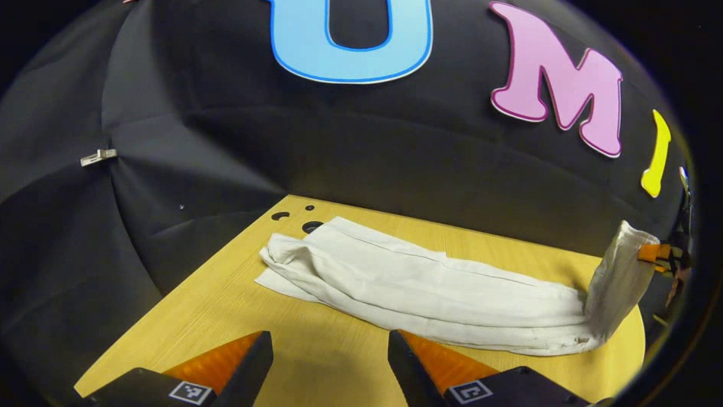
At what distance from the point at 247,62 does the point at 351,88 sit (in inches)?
9.15

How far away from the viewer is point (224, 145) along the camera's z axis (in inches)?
21.38

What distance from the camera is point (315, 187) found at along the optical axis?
0.59m

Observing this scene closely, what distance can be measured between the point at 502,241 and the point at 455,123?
0.35 meters

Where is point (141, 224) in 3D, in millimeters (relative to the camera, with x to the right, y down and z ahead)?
(-616, 48, 478)

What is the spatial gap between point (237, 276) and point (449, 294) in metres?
0.36

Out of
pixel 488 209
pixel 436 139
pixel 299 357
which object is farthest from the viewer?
pixel 488 209

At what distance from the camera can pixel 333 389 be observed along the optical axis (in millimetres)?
201

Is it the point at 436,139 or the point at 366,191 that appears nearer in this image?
the point at 436,139

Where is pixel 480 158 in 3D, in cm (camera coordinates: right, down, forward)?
(23.1, -10.3, 42.7)

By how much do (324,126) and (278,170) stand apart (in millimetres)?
194

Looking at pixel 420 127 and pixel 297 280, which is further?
pixel 420 127

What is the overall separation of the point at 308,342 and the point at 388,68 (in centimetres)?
48.4

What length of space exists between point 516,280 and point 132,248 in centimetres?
95.1

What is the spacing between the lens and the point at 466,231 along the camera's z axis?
1.840ft

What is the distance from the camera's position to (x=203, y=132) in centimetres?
51.7

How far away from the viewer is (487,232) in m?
0.54

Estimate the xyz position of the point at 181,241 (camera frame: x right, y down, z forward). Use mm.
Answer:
(-530, 116, 572)

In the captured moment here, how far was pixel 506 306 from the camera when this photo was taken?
332 mm

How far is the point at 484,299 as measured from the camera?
349 millimetres

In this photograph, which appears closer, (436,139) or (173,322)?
(173,322)

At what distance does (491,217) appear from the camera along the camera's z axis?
1.678ft

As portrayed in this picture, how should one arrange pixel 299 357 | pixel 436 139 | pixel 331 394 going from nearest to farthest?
pixel 331 394 < pixel 299 357 < pixel 436 139
